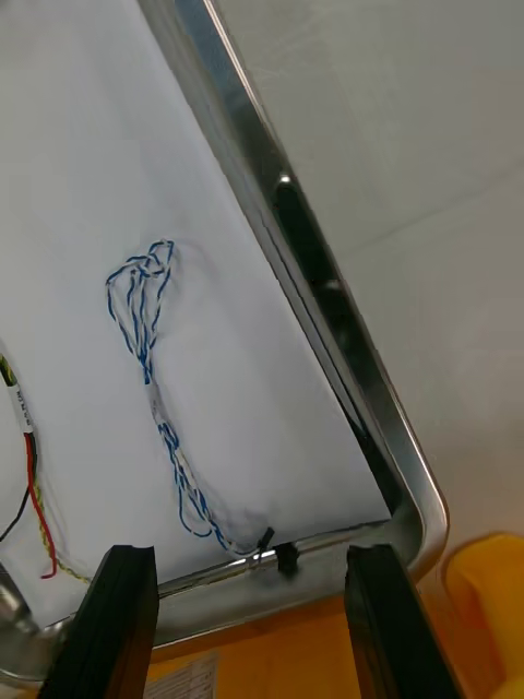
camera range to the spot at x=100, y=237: 17.4 cm
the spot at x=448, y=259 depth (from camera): 16.7 cm
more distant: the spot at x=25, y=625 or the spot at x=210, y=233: the spot at x=25, y=625
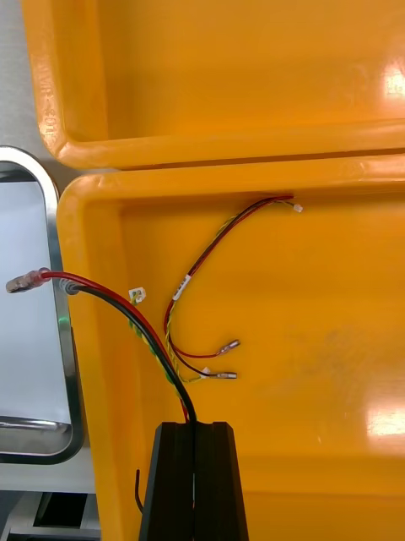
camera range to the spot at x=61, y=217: 19.7 cm
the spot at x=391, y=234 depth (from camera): 24.8 cm
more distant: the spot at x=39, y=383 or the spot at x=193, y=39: the spot at x=39, y=383
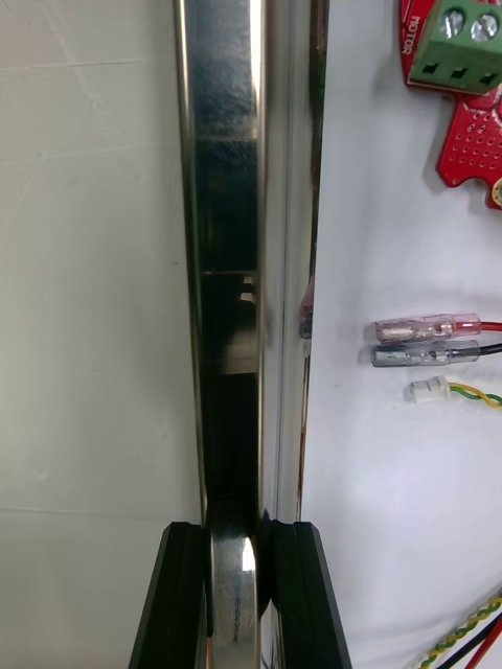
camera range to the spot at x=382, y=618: 20.3 cm
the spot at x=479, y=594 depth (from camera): 19.5 cm
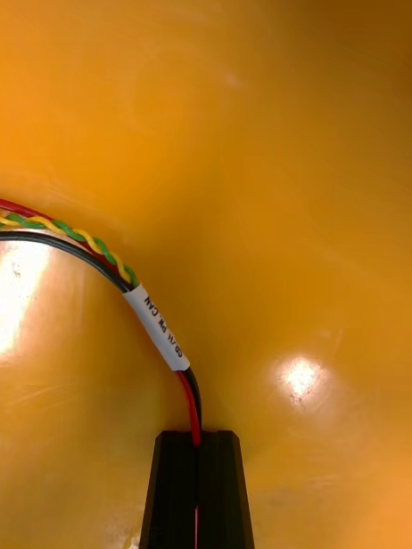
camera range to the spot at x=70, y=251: 7.7 cm
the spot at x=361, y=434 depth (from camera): 10.7 cm
